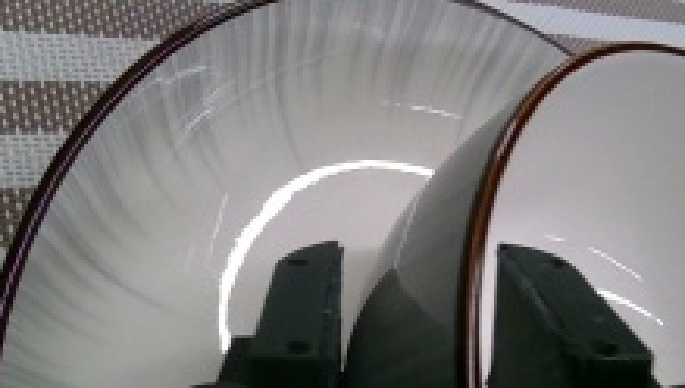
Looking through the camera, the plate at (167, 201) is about 126mm away.
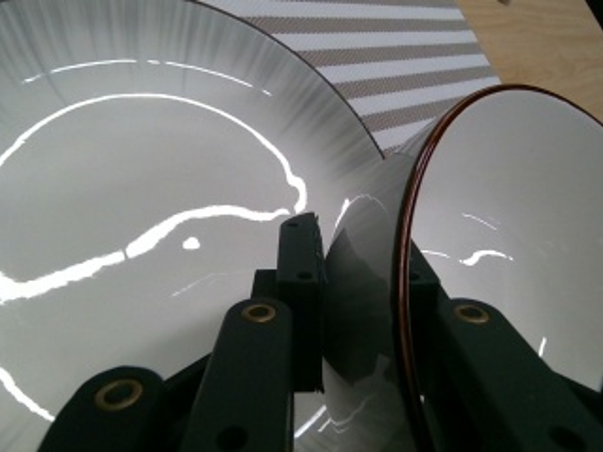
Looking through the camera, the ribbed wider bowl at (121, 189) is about 147mm away.
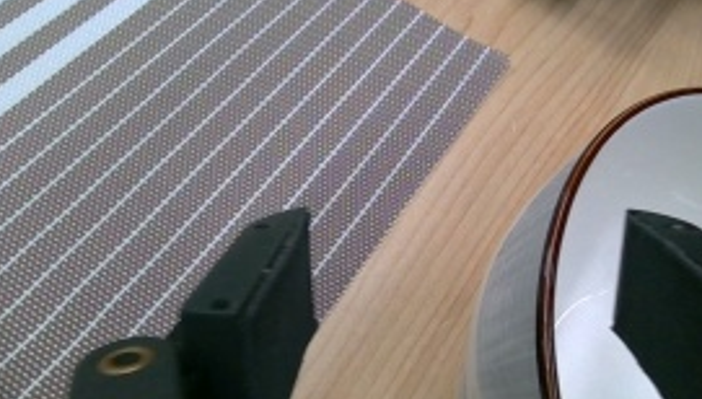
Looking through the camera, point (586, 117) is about 253mm away.
